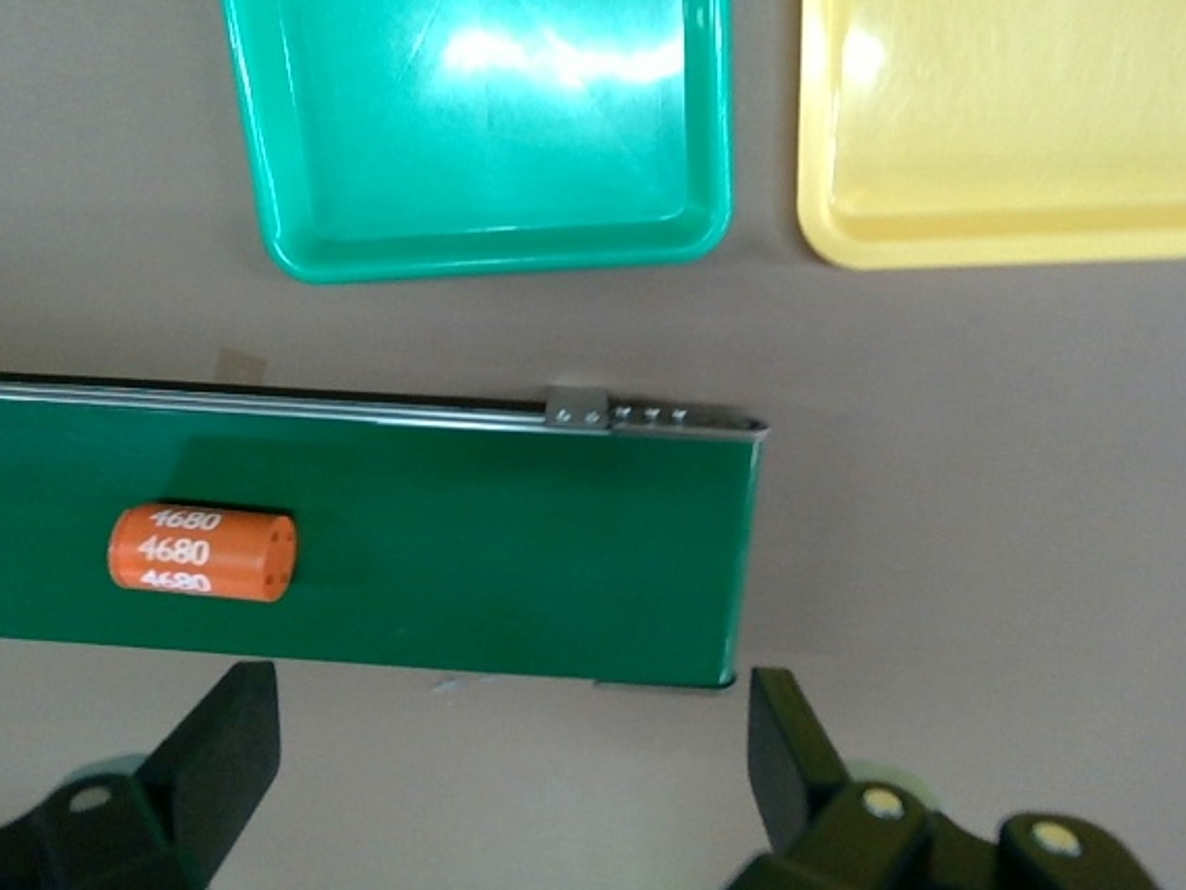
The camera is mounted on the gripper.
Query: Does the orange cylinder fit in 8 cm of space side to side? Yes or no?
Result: yes
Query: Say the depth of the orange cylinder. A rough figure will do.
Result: 41 cm
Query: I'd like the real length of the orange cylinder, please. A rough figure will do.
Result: 9 cm
